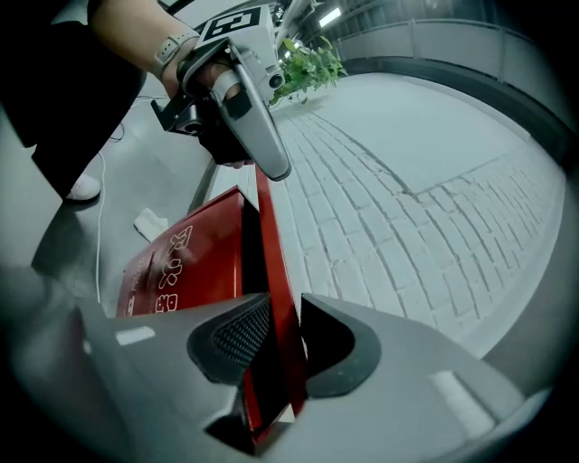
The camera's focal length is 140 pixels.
Q1. Is the surface at column 408, row 177 further back in the scene than the surface at column 389, row 258? Return a boolean.
A1. True

Q2. Determine the distance from the surface at column 195, row 176 to the surface at column 408, row 177. Answer in a sentence.
A2. The 3D distance between the surface at column 195, row 176 and the surface at column 408, row 177 comes to 123.1 cm.

Q3. Find the distance between the surface at column 365, row 213 and the camera. Answer in a sentence.
A3. From where the picture was taken, the surface at column 365, row 213 is about 36.9 cm away.

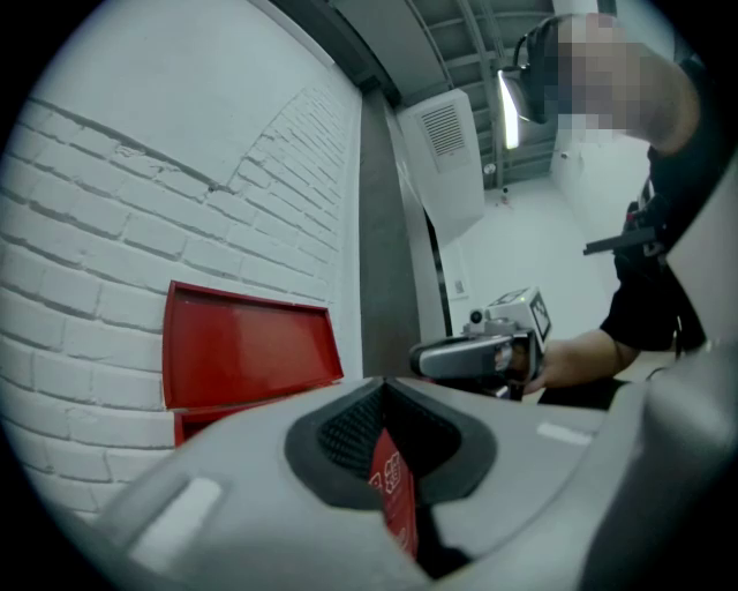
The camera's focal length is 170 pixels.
Q4. Is the surface at column 431, row 185 further back in the scene than the surface at column 317, row 256? Return a boolean.
A4. True

Q5. Determine the distance from the surface at column 431, row 185 to the surface at column 253, row 161. Answer in a sentence.
A5. The 3D distance between the surface at column 431, row 185 and the surface at column 253, row 161 comes to 291.4 cm.

Q6. Find the distance between the surface at column 330, row 206 and the camera. Answer in a sentence.
A6. From where the picture was taken, the surface at column 330, row 206 is about 62.5 cm away.

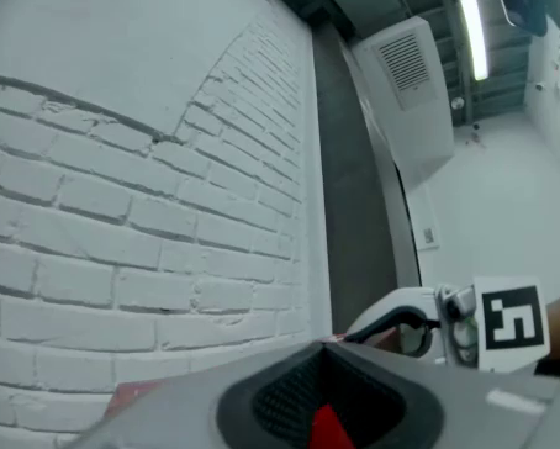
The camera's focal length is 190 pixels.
Q7. Is the surface at column 243, row 278 further back in the scene than the surface at column 276, row 249? Return a boolean.
A7. False

Q8. Determine the distance from the surface at column 268, row 184 to the surface at column 184, row 165. Answer in a sentence.
A8. The 3D distance between the surface at column 268, row 184 and the surface at column 184, row 165 comes to 22.2 cm.

Q9. Find the distance between the surface at column 337, row 127 and the camera. Answer in a sentence.
A9. From where the picture was taken, the surface at column 337, row 127 is about 70.0 cm away.

